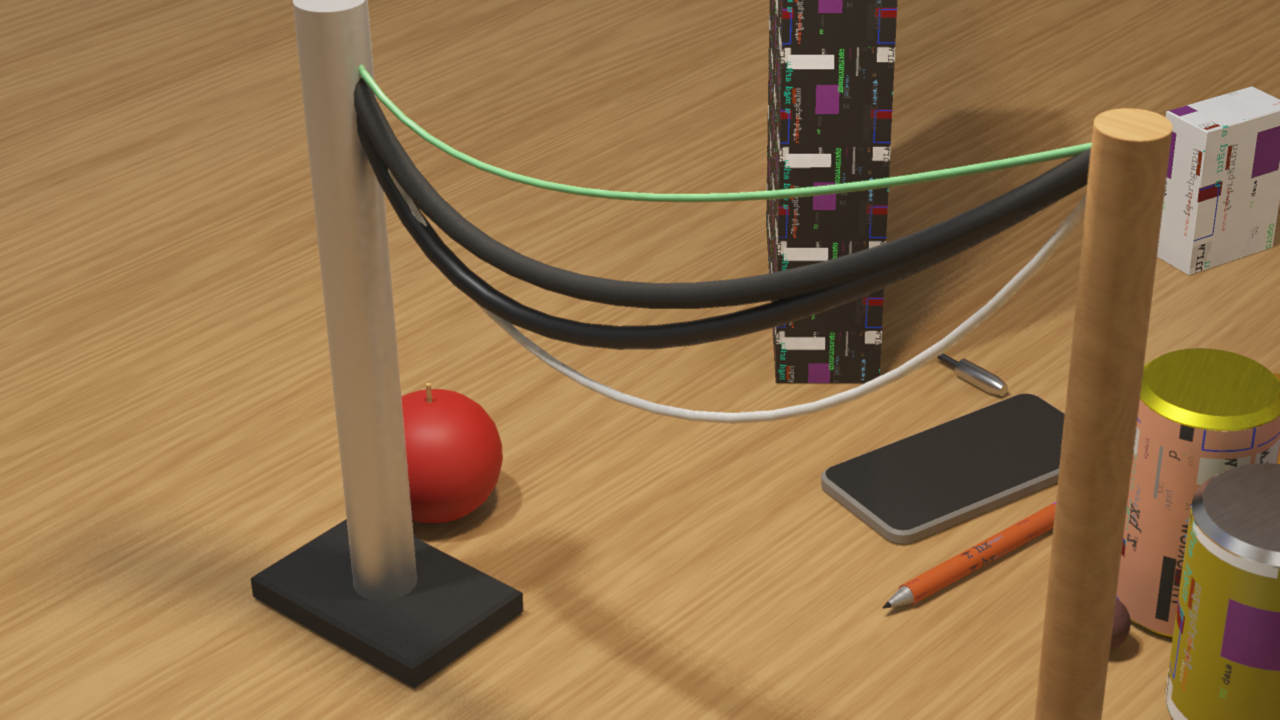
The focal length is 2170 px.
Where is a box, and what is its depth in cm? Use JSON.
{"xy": [1221, 180], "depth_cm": 127.0}
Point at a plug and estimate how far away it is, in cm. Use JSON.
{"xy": [976, 375], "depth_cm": 118.4}
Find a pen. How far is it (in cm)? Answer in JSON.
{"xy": [973, 558], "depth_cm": 103.8}
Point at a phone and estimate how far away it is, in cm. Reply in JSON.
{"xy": [952, 469], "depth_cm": 110.6}
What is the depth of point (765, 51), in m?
1.599
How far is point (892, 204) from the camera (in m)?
1.381
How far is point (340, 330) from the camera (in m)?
0.935
